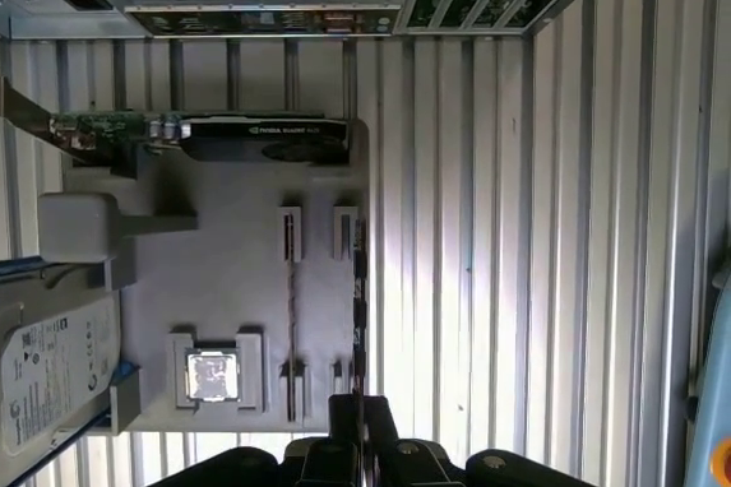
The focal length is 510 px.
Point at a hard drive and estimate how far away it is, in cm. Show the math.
Location: (21, 352)
Endpoints: (15, 273), (22, 474)
Span in pixels = sqrt((22 - 15)^2 + (474 - 273)^2) = 201 px
True span ≈ 9.8 cm
Depth = focal length * true span / span in pixels = 510 * 9.8 / 201 = 24.9 cm
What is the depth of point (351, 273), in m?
0.342
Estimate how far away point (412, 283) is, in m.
0.348
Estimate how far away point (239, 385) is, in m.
0.340
